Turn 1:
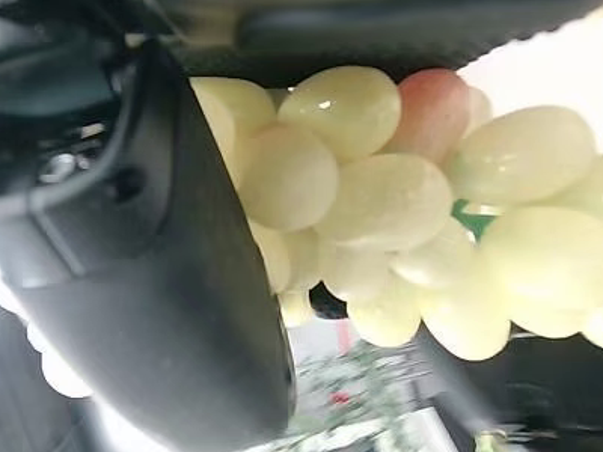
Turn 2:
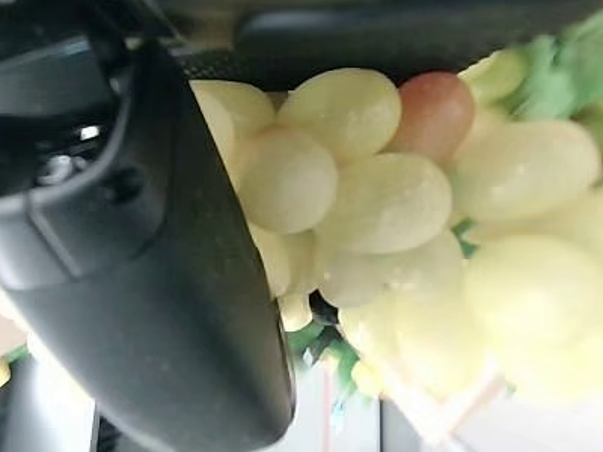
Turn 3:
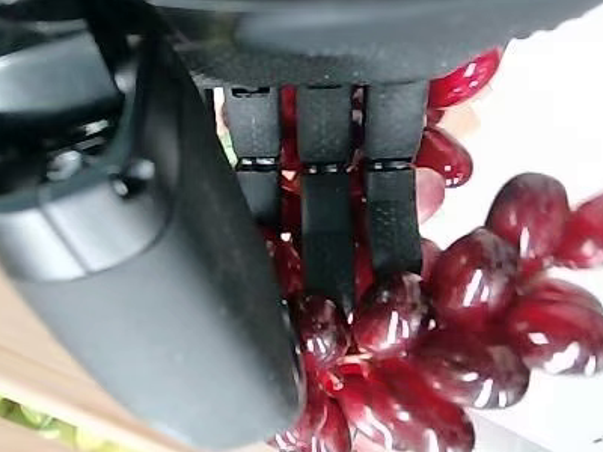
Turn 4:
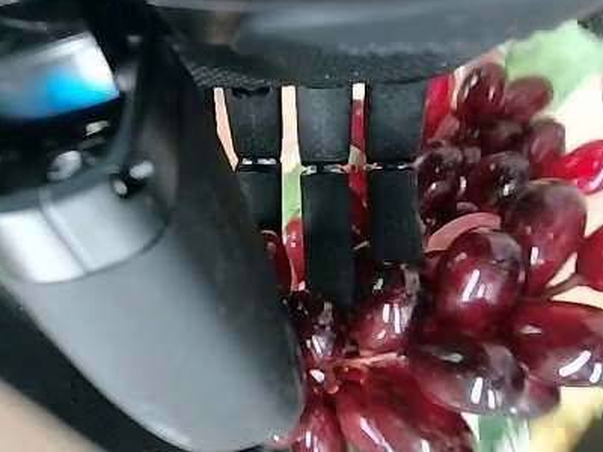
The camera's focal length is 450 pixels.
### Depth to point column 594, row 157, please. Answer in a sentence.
It's roughly 6.2 in from the lens.

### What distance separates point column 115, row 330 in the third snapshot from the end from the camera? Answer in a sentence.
That's 2.4 in.

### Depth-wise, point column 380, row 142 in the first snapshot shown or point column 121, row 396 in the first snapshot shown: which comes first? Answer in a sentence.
Point column 121, row 396 in the first snapshot shown is closer to the camera.

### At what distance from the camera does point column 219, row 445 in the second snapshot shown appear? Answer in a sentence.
The depth is 3.5 in.

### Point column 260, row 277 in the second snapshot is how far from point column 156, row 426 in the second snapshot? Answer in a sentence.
It's about 1.3 in.

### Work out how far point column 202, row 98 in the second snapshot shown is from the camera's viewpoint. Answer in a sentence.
It's 3.4 in away.

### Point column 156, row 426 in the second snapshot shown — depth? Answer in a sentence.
That's 3.1 in.

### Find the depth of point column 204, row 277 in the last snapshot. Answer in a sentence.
I'd say 2.5 in.

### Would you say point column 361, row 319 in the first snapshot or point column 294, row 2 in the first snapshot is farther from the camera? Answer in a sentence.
Point column 361, row 319 in the first snapshot is the more distant one.

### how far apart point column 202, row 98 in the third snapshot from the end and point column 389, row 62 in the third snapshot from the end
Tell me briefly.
Straight line: 1.4 in.

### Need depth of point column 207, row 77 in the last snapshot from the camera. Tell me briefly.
Roughly 3.0 in from the viewpoint.

